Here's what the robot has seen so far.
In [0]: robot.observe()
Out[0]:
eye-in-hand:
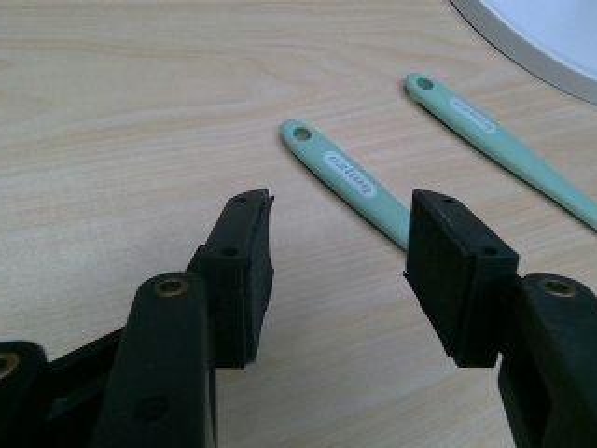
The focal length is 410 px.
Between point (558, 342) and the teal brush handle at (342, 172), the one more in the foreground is point (558, 342).
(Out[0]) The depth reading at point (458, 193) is 0.169m.
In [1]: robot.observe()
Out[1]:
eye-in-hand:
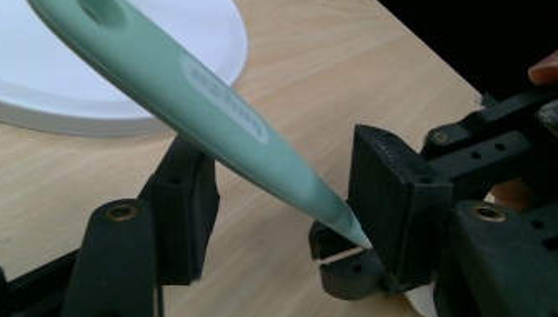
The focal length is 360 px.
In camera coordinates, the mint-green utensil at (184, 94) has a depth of 0.063m.
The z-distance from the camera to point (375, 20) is 0.438m.
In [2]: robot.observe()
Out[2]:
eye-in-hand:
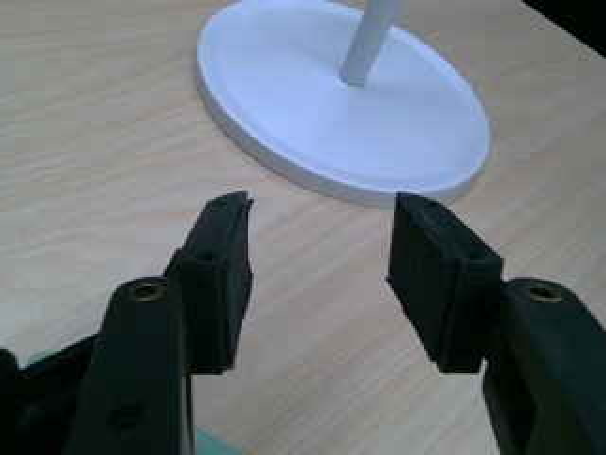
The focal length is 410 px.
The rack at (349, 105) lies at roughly 0.267m from the camera.
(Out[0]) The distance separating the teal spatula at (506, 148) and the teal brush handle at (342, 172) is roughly 0.080m.
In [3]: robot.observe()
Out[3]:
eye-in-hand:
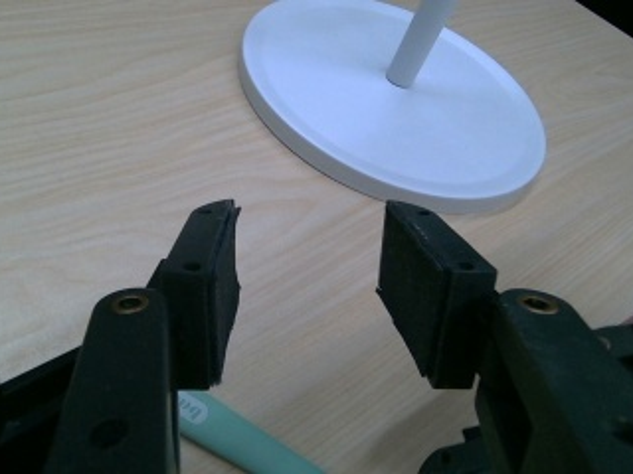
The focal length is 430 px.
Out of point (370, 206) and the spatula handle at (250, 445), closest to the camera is the spatula handle at (250, 445).
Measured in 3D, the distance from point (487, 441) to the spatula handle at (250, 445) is 0.086m.
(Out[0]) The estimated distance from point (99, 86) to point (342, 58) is 0.106m.
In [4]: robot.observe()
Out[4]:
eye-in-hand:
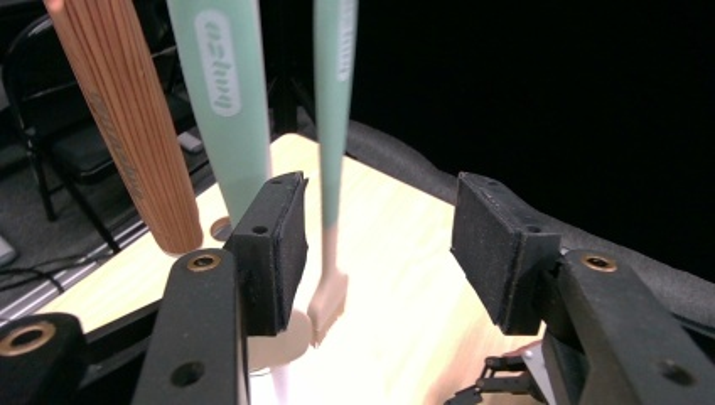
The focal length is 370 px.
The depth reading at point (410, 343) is 0.442m.
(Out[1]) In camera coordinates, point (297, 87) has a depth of 0.268m.
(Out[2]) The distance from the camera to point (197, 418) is 0.146m.
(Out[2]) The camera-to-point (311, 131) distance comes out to 0.239m.
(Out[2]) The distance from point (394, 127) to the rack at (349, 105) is 0.033m.
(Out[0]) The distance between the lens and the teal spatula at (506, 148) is 0.176m.
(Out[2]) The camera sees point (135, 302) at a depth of 0.071m.
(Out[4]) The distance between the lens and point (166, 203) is 0.128m.
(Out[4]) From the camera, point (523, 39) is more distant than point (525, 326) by 0.866m.
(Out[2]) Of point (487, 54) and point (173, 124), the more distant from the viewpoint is point (487, 54).
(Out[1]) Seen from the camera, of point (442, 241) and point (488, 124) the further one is point (488, 124).
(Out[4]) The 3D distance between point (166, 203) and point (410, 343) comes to 0.381m.
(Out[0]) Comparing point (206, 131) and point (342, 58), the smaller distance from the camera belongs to point (206, 131).
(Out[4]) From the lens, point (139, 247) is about 0.502m away.
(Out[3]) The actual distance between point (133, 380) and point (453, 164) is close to 0.230m.
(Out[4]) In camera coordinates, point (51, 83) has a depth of 0.781m.
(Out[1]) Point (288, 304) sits 0.162m from the camera.
